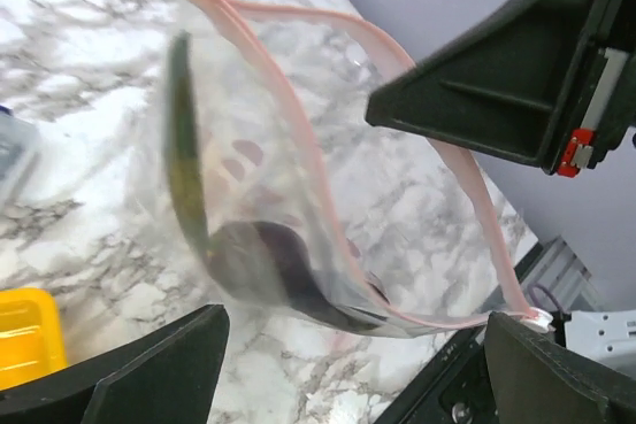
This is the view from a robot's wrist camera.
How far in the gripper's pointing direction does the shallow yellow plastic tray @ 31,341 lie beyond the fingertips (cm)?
11.9
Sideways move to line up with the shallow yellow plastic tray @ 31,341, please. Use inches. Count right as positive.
-11.5
